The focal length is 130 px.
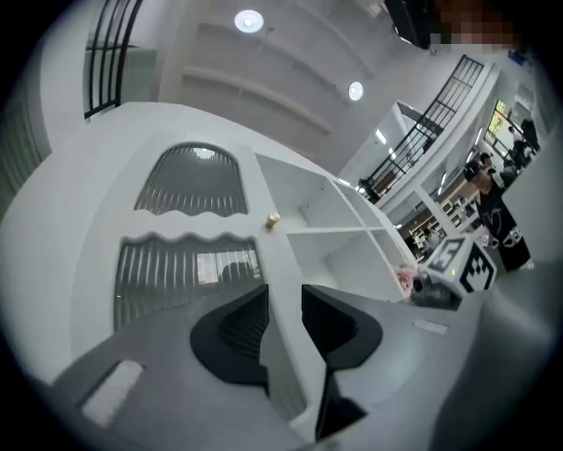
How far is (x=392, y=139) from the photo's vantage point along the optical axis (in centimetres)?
411.7

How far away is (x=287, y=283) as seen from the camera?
17.0 cm

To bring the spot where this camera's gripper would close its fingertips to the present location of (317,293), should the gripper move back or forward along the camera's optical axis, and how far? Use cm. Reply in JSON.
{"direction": "back", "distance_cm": 3.1}

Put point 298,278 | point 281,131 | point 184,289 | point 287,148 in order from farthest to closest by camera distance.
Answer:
point 281,131 → point 287,148 → point 298,278 → point 184,289

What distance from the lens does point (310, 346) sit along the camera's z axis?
128 mm

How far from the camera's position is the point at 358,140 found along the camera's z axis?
3.886m

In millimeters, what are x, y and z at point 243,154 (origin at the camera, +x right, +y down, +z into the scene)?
(-110, -191, 332)

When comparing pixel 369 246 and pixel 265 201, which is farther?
pixel 369 246

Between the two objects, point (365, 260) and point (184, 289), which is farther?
point (365, 260)

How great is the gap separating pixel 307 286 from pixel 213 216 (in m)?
0.158

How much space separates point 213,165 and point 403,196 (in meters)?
4.324

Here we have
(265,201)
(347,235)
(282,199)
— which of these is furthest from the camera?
(282,199)

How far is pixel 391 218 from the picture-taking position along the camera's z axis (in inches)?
153.51

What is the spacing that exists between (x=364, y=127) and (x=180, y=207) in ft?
18.316

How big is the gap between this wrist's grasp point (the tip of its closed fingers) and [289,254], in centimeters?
9.3

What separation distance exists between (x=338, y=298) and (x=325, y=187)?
612 mm

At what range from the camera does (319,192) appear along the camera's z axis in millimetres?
641

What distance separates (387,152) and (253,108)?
18.873 feet

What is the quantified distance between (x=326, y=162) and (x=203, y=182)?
5475mm

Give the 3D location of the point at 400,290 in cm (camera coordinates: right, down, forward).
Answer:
(39.9, 22.5, 33.5)

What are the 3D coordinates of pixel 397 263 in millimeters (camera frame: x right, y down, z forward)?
(568, 199, 528)

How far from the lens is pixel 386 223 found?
1.738 m

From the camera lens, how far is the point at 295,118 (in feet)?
11.720

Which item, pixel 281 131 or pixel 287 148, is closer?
pixel 287 148

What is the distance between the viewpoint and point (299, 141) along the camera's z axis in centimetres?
426.8

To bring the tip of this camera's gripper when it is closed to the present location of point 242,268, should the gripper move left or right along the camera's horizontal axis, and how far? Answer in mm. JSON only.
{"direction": "left", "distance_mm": 60}

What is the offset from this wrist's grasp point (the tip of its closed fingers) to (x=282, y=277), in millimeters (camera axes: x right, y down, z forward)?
(-9, 20, 63)
